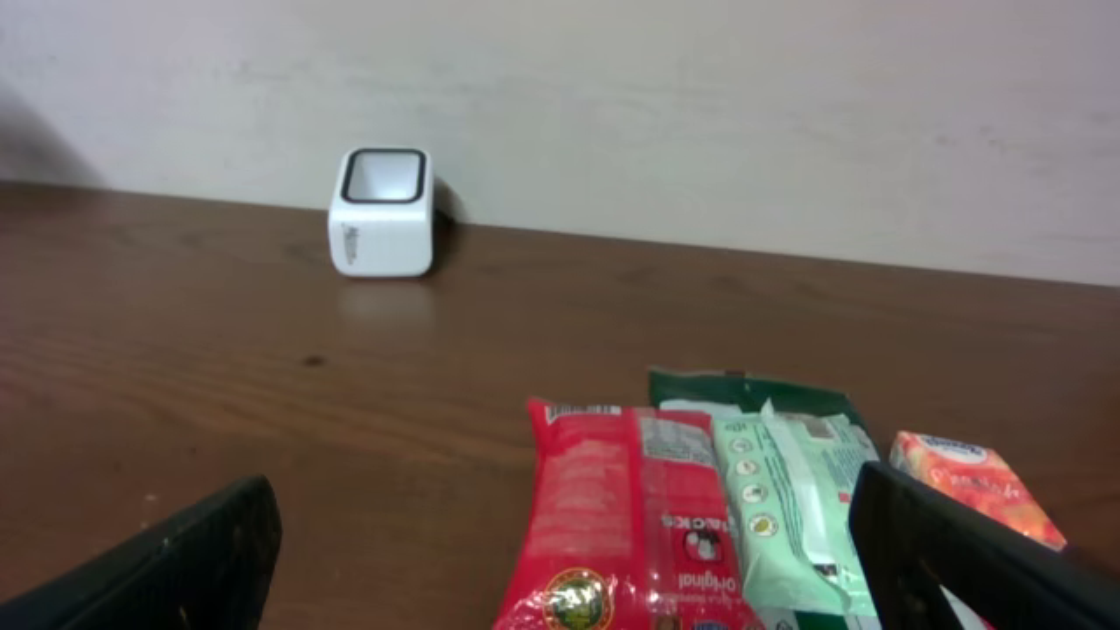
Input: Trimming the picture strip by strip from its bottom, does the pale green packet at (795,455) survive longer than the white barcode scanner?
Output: No
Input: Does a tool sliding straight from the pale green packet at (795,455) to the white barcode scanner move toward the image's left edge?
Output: Yes
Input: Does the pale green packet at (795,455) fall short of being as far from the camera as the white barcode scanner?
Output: Yes
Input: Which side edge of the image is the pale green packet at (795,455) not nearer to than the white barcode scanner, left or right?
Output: Left
